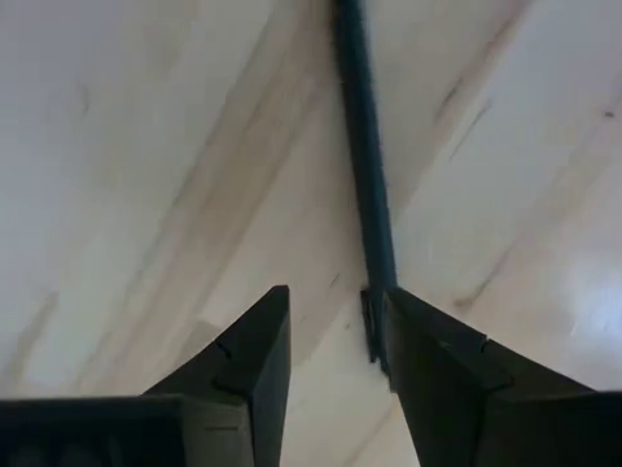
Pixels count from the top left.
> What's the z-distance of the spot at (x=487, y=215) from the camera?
About 15.2 cm
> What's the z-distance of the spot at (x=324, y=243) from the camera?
About 14.6 cm
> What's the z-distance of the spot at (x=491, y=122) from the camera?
About 14.3 cm
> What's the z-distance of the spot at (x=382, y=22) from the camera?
About 13.1 cm
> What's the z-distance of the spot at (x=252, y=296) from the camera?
About 14.8 cm
